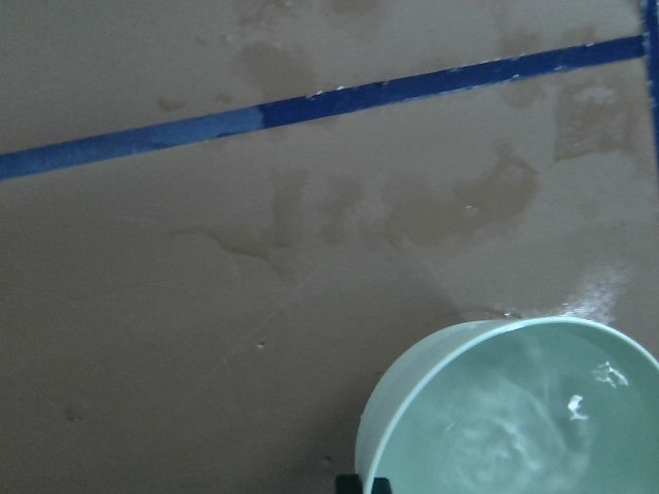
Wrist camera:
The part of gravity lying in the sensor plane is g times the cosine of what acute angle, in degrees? 78
